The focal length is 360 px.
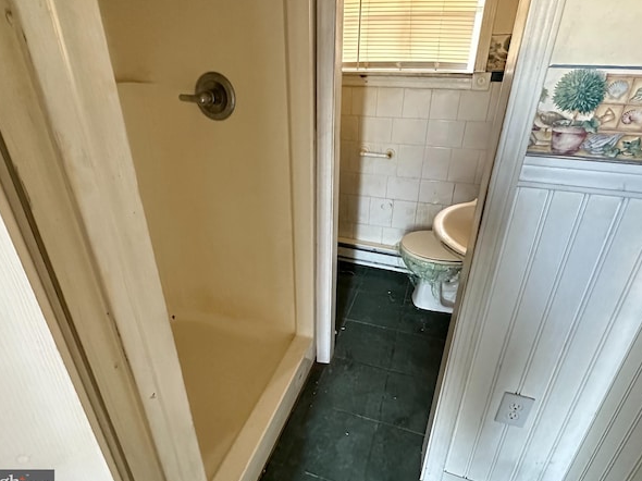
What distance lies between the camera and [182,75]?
1.20 m

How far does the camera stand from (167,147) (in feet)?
4.34

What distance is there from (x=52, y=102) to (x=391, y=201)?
78.2 inches

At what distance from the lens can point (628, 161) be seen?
0.65 m

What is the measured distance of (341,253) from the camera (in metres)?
2.40

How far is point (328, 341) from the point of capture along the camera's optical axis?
162cm

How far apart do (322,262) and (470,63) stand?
1.22 m

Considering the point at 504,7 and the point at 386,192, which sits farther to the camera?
the point at 386,192

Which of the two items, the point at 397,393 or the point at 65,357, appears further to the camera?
the point at 397,393

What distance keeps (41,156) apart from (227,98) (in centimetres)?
95

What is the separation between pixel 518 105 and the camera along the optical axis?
0.66 metres

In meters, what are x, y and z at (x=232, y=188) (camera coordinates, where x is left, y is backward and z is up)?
(0.33, -1.30, 0.19)

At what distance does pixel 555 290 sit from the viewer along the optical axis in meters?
0.79

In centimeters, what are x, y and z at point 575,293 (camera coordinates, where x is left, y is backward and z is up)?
(-55, -78, -11)

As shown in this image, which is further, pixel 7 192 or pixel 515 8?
pixel 515 8

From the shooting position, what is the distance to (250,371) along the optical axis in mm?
1402

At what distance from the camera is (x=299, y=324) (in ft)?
5.26

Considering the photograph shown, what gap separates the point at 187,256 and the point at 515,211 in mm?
1196

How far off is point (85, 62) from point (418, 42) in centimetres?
182

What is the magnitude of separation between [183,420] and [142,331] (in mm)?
233

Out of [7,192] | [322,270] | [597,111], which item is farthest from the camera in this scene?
[322,270]

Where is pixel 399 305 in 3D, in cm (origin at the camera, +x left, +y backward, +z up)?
(-45, -202, -37)

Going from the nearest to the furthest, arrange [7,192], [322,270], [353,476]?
1. [7,192]
2. [353,476]
3. [322,270]
